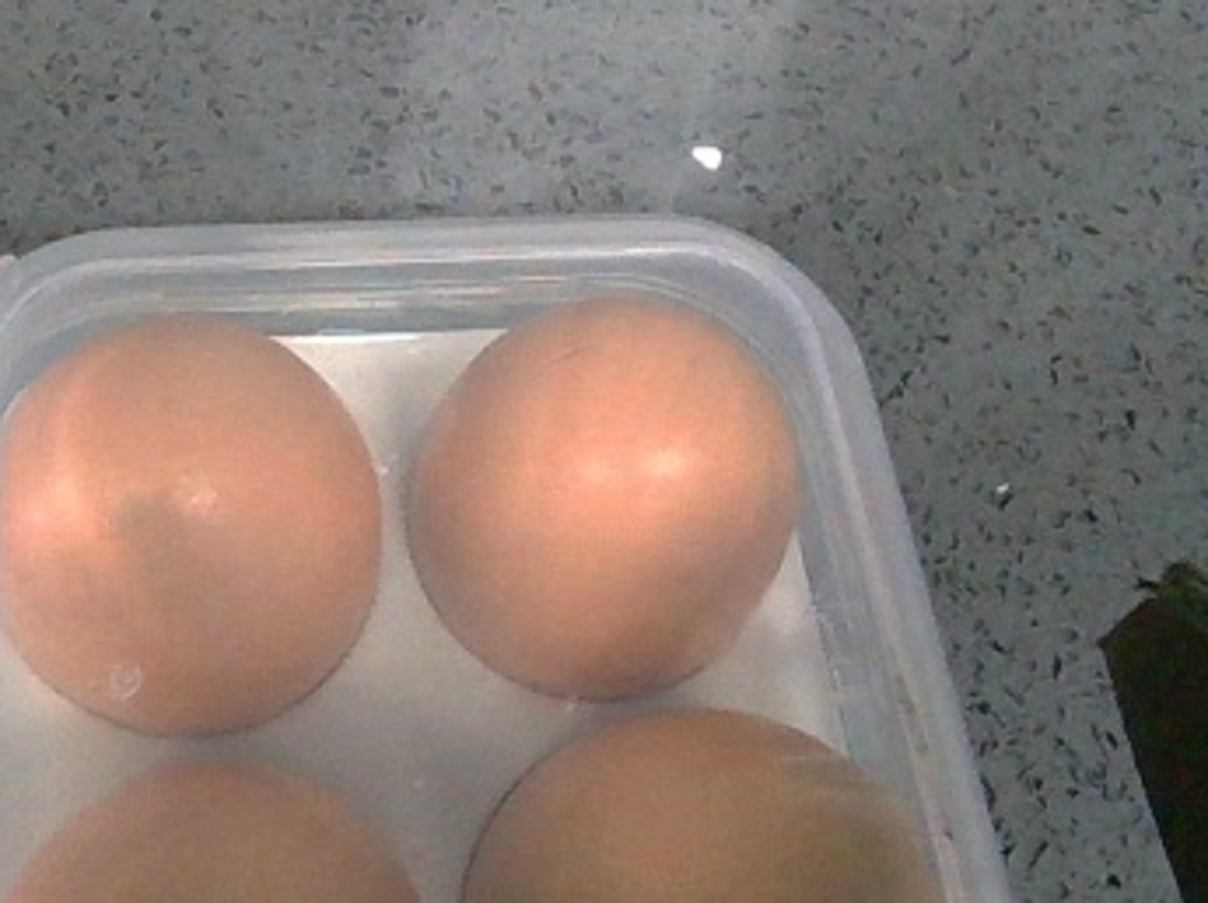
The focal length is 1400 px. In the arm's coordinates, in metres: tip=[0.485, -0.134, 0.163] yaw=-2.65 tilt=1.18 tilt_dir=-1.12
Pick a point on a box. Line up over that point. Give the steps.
Box: at (414, 729)
Going straight down, the gripper lands at: (440, 850)
Offset right in the picture ≈ -0.004 m
Offset up in the picture ≈ 0.012 m
Picture right, in the arm's axes = (cos(yaw), sin(yaw)) = (cos(-2.65), sin(-2.65)) = (-0.882, -0.472)
Picture up, in the arm's axes = (-sin(yaw), cos(yaw)) = (0.472, -0.882)
Move = offset right * picture right + offset up * picture up = -0.004 * (-0.882, -0.472) + 0.012 * (0.472, -0.882) = (0.009, -0.009) m
Goal = tip + move = (0.485, -0.134) + (0.009, -0.009) = (0.494, -0.143) m
Length of the move = sqrt(0.009^2 + (-0.009)^2) = 0.013 m
Lined up to begin with (within 0.02 m)? 0.013 < 0.02, so yes
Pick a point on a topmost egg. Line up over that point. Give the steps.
Topmost egg: at (604, 502)
Going straight down, the gripper lands at: (440, 850)
Offset right in the picture ≈ 0.012 m
Offset up in the picture ≈ 0.027 m
Picture right, in the arm's axes = (cos(yaw), sin(yaw)) = (cos(-2.65), sin(-2.65)) = (-0.882, -0.472)
Picture up, in the arm's axes = (-sin(yaw), cos(yaw)) = (0.472, -0.882)
Move = offset right * picture right + offset up * picture up = 0.012 * (-0.882, -0.472) + 0.027 * (0.472, -0.882) = (0.002, -0.029) m
Goal = tip + move = (0.485, -0.134) + (0.002, -0.029) = (0.487, -0.163) m
Length of the move = sqrt(0.002^2 + (-0.029)^2) = 0.029 m
Lined up to begin with (within 0.02 m)? 0.029 >= 0.02, so no
